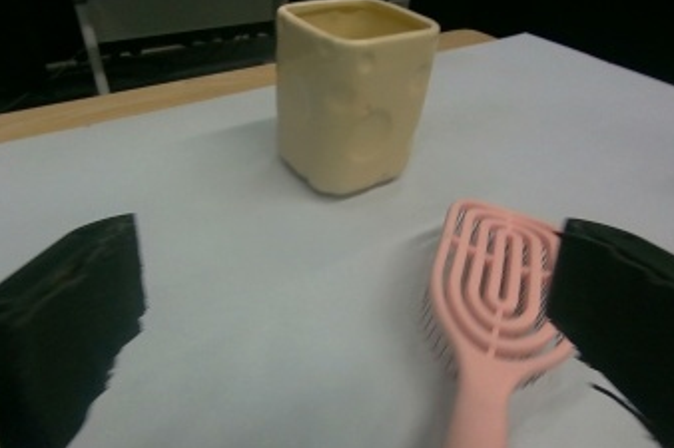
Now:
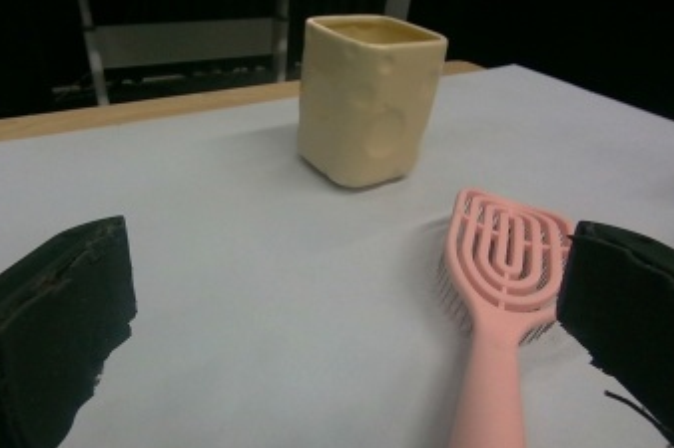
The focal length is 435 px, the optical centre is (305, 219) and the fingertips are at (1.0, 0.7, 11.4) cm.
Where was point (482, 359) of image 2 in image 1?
[467, 421]
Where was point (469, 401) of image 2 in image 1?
out of view
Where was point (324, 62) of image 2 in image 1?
[297, 59]
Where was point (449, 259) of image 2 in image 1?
[434, 295]
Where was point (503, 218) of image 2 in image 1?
[499, 237]
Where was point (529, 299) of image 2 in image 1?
[524, 342]
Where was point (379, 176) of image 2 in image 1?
[366, 181]
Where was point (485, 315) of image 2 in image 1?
[472, 364]
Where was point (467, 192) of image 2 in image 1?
[460, 204]
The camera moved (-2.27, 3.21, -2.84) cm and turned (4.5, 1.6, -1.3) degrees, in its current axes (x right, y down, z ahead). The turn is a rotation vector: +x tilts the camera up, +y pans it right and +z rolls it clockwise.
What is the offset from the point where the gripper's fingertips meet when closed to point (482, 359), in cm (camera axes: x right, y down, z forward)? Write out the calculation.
Match in image 1: (467, 421)
Lens distortion: small
Corrected for the turn = (467, 421) rotated by (-4.5, -1.6, 1.3) degrees = (455, 466)
Disparity in y = 466 − 359 = 107 px
Pixels from centre = 466 − 219 = 247 px
Depth = (focal length × move down − pixels from centre × move ahead) ÷ disparity = (435 × 3.21 − 247 × (-2.84)) ÷ 107 = (1396.35 − (-701.48)) ÷ 107 = 2097.83 ÷ 107 = 19.6 cm
Right of the camera = (x − centre x) × depth ÷ focal length = (482 − 305) × 19.6 ÷ 435 = 8.0 cm
Down from the camera = (y − centre y) × depth ÷ focal length = (359 − 219) × 19.6 ÷ 435 = 6.3 cm
From the fingertips = (right, down, depth) − fingertips = (8.0, 6.3, 19.6) − (1.0, 0.7, 11.4) = (7.0, 5.6, 8.2) cm
If I closed now, would that point be between the fingertips? no
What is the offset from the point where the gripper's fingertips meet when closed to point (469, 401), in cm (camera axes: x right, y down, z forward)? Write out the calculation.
Match in image 1: out of view, so can't triangulate
Depth ≈ 16.9 cm
Right of the camera = (x − centre x) × depth ÷ focal length = (469 − 305) × 16.9 ÷ 435 = 6.4 cm
Down from the camera = (y − centre y) × depth ÷ focal length = (401 − 219) × 16.9 ÷ 435 = 7.1 cm
From the fingertips = (right, down, depth) − fingertips = (6.4, 7.1, 16.9) − (1.0, 0.7, 11.4) = (5.4, 6.4, 5.5) cm
If I closed now, would that point be between the fingertips? no
